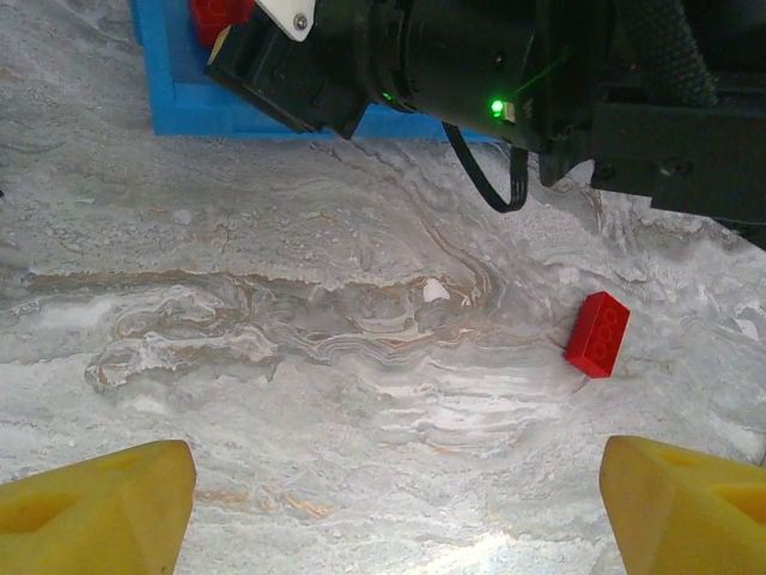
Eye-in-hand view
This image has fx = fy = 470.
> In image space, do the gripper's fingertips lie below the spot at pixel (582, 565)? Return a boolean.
False.
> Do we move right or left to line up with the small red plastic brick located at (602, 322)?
Right.
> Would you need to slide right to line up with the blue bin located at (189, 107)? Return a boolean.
False
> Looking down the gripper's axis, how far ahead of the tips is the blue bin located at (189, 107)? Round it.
8 inches.
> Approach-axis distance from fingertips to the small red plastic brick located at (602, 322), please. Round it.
10 inches.
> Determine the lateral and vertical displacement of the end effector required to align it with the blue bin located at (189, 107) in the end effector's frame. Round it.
4 inches left, 2 inches up.
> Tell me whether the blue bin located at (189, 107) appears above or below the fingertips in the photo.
Above.
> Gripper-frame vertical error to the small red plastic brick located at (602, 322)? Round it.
5 inches down.
